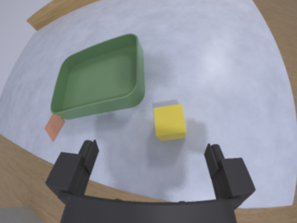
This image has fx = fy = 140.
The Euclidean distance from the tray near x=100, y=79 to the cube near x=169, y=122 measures 19.5 centimeters.
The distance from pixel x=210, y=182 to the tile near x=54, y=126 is 34.4 centimeters.
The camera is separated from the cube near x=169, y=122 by 19.0 centimeters.
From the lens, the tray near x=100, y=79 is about 30.2 centimeters away.
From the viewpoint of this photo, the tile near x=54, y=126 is 29.4 centimeters away.
